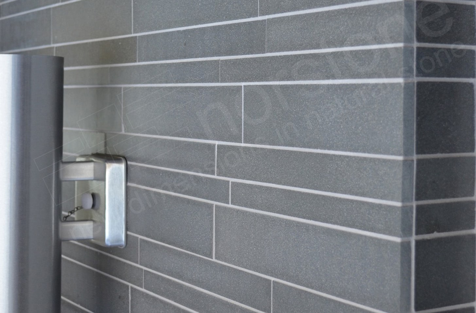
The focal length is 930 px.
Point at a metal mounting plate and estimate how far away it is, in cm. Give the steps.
Position in the image: (105, 200)
Opposite edges: (103, 155), (107, 246)
Size in the image = sqrt((107 - 103)**2 + (246 - 155)**2) = 91 px
Actual size ~ 9.7 cm
Distance from the camera = focal length * actual size / size in the image = 930 * 9.7 / 91 = 99.1 cm
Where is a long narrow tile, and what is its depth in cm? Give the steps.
Position in the image: (318, 257)
Opposite edges: (216, 229), (409, 283)
Size in the image = sqrt((409 - 216)**2 + (283 - 229)**2) = 200 px
Actual size ~ 15.7 cm
Distance from the camera = focal length * actual size / size in the image = 930 * 15.7 / 200 = 73.0 cm
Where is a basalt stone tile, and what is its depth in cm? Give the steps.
Position in the image: (318, 171)
Opposite edges: (217, 159), (411, 182)
Size in the image = sqrt((411 - 217)**2 + (182 - 159)**2) = 195 px
Actual size ~ 15.3 cm
Distance from the camera = focal length * actual size / size in the image = 930 * 15.3 / 195 = 73.0 cm
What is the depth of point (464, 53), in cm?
69.6
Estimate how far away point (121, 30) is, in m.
0.976
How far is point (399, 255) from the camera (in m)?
0.671
